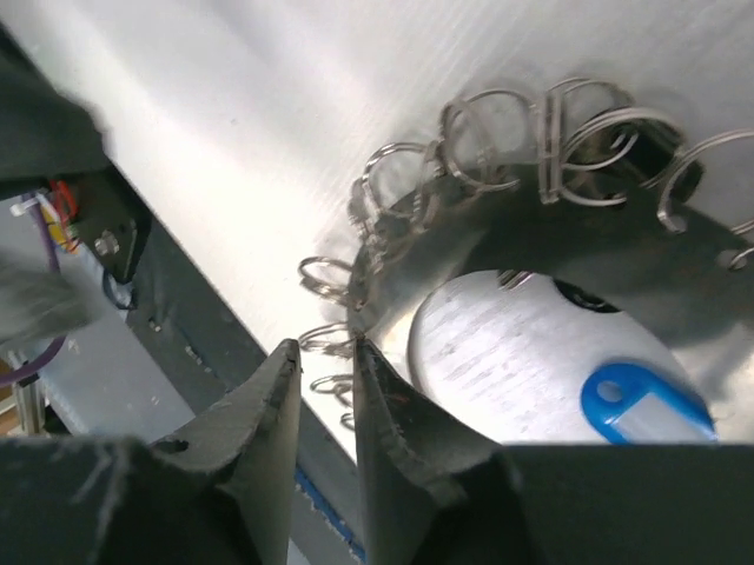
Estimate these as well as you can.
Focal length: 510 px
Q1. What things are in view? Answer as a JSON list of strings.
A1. ["black gripper fingers", "curved metal plate", "metal rings", "blue tag", "silvery white surface", "cables"]

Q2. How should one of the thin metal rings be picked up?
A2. Gently pinch its wire

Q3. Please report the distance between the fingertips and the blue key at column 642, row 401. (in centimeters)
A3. 8.5 centimeters.

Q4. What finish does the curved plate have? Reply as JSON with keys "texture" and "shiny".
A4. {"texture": "smooth", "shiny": true}

